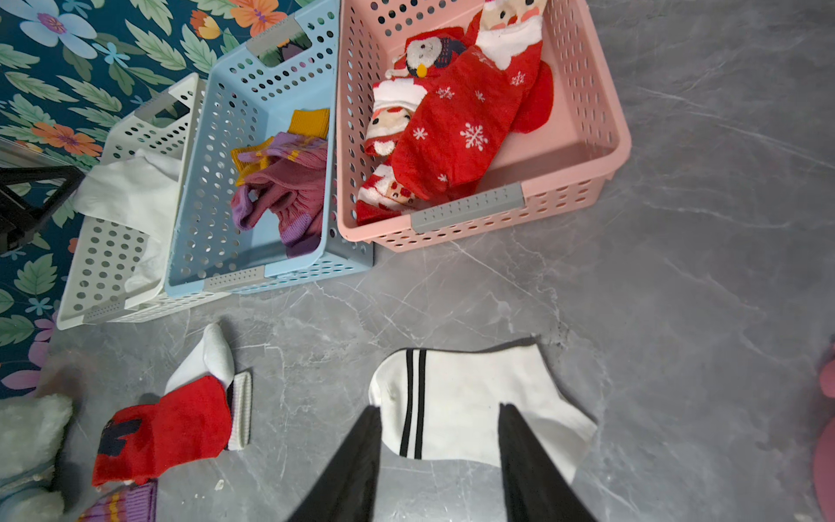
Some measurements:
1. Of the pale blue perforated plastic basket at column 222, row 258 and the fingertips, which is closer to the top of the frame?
the pale blue perforated plastic basket at column 222, row 258
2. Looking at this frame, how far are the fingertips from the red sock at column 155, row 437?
0.43 metres
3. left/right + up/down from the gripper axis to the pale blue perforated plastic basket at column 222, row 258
0.26 metres to the left; 0.07 metres down
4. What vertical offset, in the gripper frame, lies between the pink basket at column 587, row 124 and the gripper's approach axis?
0.07 metres up
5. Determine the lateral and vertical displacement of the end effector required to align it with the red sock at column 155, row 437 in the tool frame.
0.32 metres to the left; 0.24 metres down
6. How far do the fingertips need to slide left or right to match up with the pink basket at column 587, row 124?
0.12 metres to the right
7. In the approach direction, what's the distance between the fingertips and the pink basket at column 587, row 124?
0.19 metres
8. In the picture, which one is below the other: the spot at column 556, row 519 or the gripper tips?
the spot at column 556, row 519
